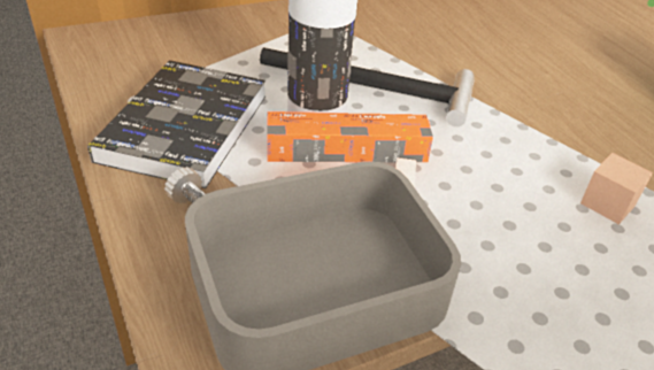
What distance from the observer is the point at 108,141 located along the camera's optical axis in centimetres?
72.2

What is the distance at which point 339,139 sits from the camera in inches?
28.94

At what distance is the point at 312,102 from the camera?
29.91 inches

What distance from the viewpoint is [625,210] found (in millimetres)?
687

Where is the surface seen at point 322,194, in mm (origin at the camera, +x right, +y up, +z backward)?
(-5, -10, -657)

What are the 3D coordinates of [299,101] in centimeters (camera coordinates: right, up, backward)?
(-3.3, 10.0, -76.6)

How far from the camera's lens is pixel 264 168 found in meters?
0.742

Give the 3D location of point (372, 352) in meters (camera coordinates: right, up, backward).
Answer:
(0.041, -0.149, -0.559)

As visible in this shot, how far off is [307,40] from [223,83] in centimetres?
16.5

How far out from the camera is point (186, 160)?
706mm

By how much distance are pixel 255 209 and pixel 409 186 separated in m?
0.156

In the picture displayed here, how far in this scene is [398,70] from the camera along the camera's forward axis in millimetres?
930

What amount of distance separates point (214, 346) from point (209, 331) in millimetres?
17

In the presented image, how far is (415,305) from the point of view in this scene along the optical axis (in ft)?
1.769

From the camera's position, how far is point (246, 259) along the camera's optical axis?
2.068 ft
